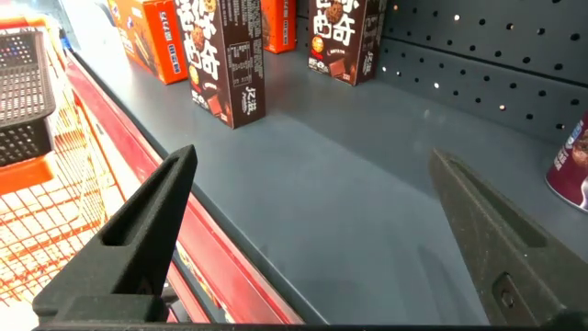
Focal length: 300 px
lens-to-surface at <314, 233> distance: 23.2 cm
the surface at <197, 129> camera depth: 35.0 cm
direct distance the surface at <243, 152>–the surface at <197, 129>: 7.8 cm
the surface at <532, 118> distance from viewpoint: 35.1 cm
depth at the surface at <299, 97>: 40.4 cm
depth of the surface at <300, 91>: 42.0 cm
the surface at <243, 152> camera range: 30.9 cm
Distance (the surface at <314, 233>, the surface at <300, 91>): 24.4 cm
